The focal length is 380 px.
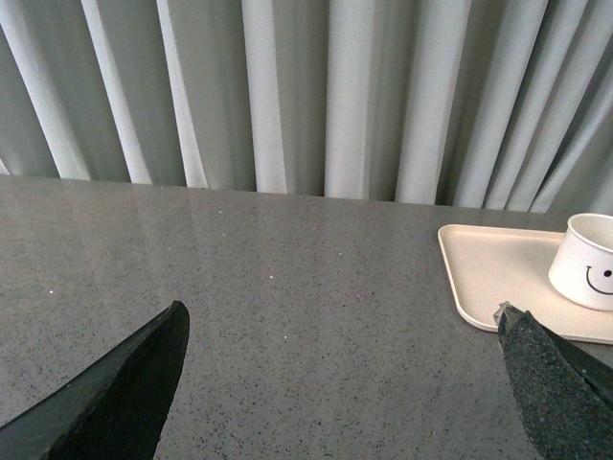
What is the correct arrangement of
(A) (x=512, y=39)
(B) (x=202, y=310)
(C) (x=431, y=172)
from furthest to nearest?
(C) (x=431, y=172) → (A) (x=512, y=39) → (B) (x=202, y=310)

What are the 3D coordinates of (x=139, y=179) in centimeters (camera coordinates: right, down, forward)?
(-32.3, -10.9, 74.0)

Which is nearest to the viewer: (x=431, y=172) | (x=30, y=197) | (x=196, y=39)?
(x=196, y=39)

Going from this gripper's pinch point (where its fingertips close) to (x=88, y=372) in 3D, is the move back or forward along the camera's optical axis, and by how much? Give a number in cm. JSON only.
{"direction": "back", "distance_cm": 3.0}

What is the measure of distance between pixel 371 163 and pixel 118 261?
42.8cm

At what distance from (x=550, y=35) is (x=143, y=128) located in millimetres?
643

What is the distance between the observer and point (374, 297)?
0.46 meters

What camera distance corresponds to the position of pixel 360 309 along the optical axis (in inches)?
17.42

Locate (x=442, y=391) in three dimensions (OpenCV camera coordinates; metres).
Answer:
(0.126, 0.143, 0.349)

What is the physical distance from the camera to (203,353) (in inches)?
15.11

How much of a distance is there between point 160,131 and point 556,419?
73.2 cm

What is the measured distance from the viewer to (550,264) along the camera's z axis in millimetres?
526

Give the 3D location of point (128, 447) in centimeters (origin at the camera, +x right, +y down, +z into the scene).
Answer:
(-3.4, 4.1, 7.4)

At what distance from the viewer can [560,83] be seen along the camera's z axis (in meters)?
0.53

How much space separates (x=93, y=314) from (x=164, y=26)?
0.41 metres

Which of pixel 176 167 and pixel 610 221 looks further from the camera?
pixel 176 167

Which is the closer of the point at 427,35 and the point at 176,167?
the point at 427,35

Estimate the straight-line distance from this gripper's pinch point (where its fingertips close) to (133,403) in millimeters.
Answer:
52

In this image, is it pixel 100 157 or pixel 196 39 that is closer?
pixel 196 39

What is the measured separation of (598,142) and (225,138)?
60.8cm

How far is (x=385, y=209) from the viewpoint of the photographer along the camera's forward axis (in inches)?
26.26

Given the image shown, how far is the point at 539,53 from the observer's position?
521 mm

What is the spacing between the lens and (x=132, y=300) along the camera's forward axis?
1.488 feet

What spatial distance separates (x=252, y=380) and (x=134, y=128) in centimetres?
51.4

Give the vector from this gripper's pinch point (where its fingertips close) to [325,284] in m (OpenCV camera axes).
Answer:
(0.016, 0.039, 0.381)

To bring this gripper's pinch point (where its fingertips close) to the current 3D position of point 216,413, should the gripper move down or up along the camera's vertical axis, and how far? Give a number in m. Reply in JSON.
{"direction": "down", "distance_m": 0.131}

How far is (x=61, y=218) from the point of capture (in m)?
0.63
